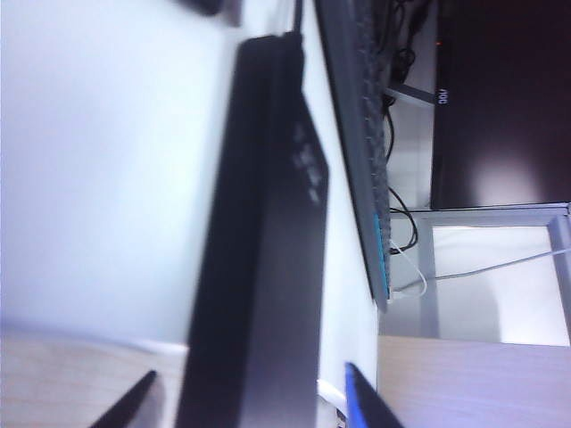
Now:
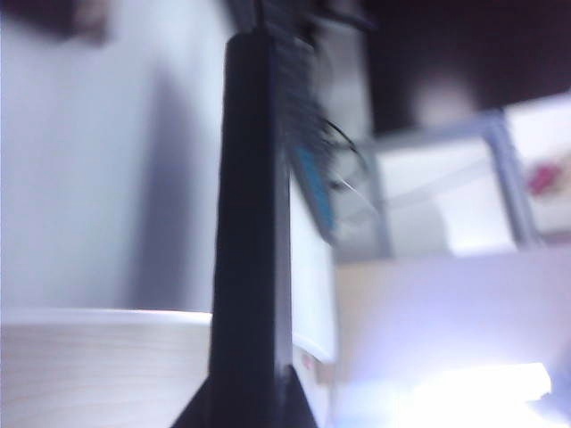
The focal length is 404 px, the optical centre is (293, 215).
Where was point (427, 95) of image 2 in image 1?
[489, 173]
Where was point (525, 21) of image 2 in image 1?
out of view
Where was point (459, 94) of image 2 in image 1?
[524, 176]
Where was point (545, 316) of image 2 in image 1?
out of view
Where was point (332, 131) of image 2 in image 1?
[388, 197]
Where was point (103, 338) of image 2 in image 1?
hidden
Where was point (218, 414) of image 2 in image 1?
on the gripper
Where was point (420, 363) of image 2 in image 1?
out of view
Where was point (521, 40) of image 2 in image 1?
out of view
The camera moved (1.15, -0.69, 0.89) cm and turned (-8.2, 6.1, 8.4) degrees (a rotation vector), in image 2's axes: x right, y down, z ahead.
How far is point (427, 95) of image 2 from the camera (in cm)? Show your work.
In image 1: (489, 173)
Lens distortion: small
Without the rotation = (489, 173) rotated by (8.2, -6.1, -8.4) degrees = (431, 92)
Shift in x = 431 - 427 = 4 px, too small to triangulate
Depth ≈ 59.9 cm
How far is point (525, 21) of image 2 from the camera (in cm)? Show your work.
In image 1: out of view, so can't triangulate
Depth ≈ 48.1 cm
